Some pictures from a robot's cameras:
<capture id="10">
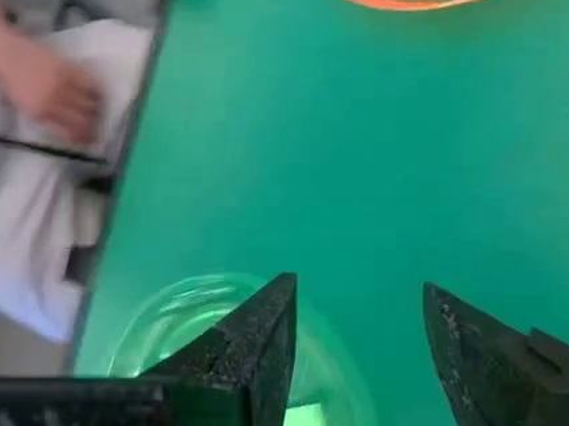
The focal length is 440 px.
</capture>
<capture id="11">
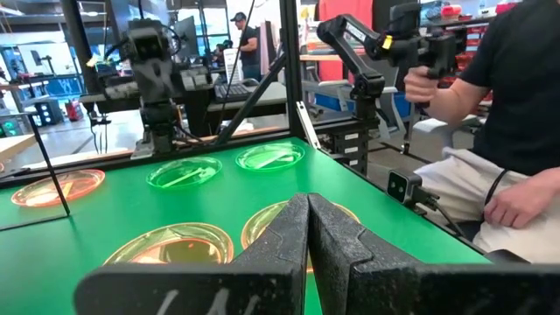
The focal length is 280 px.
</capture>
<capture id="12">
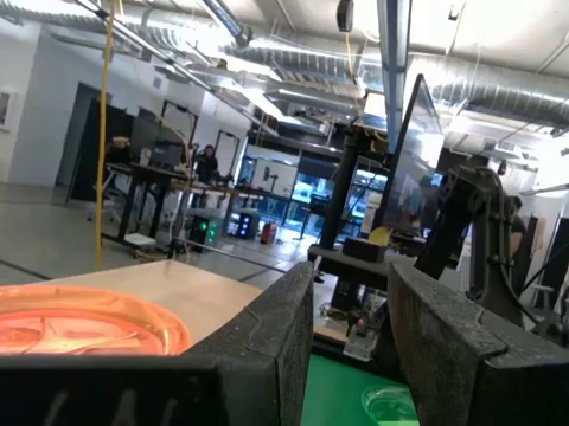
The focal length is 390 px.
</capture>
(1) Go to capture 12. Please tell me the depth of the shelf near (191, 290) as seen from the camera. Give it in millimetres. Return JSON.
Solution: {"answer_mm": 467}
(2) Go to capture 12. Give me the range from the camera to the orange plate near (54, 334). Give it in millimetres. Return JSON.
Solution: {"answer_mm": 270}
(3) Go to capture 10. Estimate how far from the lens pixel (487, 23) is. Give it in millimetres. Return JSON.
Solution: {"answer_mm": 181}
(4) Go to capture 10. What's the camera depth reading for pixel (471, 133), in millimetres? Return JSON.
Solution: {"answer_mm": 178}
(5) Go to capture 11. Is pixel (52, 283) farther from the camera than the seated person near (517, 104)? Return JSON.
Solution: {"answer": false}
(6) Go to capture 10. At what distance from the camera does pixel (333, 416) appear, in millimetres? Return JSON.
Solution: {"answer_mm": 190}
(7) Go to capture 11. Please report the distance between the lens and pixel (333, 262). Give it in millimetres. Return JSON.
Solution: {"answer_mm": 70}
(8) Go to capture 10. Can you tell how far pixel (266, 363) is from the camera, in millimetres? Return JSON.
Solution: {"answer_mm": 71}
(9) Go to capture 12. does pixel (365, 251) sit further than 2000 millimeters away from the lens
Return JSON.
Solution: {"answer": false}
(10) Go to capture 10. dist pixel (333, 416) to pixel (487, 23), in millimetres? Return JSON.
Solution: {"answer_mm": 185}
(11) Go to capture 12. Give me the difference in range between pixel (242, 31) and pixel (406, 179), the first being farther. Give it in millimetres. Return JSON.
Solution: {"answer_mm": 3068}
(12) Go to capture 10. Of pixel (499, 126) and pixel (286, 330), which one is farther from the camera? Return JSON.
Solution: {"answer": "pixel (499, 126)"}
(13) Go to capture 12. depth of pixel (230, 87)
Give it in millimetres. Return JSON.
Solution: {"answer_mm": 5553}
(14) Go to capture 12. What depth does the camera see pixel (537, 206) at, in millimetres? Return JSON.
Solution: {"answer_mm": 4748}
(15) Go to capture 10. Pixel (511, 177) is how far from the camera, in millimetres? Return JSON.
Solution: {"answer_mm": 168}
